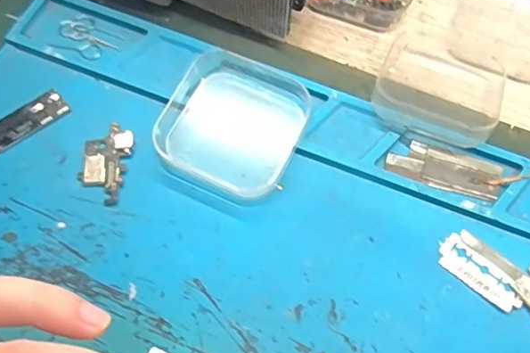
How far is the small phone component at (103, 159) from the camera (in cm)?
24.8
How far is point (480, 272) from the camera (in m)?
0.236
